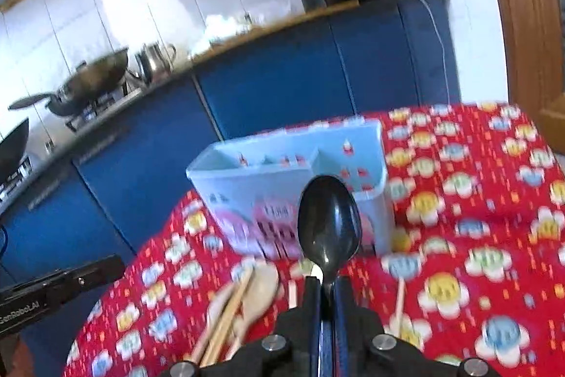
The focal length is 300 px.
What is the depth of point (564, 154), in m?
1.082
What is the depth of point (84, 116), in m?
0.684
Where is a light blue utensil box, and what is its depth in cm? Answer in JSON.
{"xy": [249, 181], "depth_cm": 25.3}
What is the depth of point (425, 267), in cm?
24.1
